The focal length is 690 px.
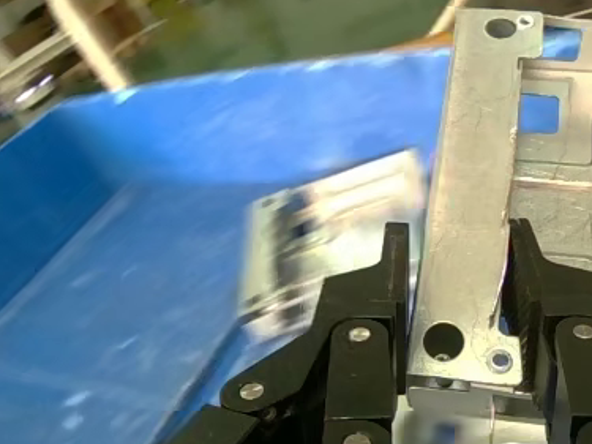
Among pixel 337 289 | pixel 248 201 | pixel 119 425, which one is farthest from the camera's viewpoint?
pixel 248 201

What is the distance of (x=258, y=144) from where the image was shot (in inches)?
20.56

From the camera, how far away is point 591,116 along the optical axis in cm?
19.8

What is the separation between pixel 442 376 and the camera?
0.458 feet

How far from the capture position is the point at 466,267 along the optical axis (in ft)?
0.498

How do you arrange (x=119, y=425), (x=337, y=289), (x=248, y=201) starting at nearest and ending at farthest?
(x=337, y=289) → (x=119, y=425) → (x=248, y=201)

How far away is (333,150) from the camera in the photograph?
49.0 cm

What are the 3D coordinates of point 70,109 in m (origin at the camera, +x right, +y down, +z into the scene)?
(-0.174, -0.088, 0.586)

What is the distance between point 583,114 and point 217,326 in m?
0.273

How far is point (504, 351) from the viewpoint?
13.9cm

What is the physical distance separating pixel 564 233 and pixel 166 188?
0.449m

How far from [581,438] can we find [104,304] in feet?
1.440

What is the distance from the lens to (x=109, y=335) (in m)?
0.460

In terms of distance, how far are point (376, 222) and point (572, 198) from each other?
0.245m

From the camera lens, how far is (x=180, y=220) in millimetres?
542

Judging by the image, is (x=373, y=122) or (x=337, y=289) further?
(x=373, y=122)

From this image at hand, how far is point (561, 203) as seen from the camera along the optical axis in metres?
0.187

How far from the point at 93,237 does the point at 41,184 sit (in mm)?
57

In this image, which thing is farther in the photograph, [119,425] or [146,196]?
[146,196]

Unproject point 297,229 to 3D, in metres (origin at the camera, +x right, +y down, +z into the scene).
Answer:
(0.003, 0.005, 0.449)

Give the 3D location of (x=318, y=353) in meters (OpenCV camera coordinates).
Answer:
(0.004, 0.023, 0.118)

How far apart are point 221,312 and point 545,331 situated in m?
0.324
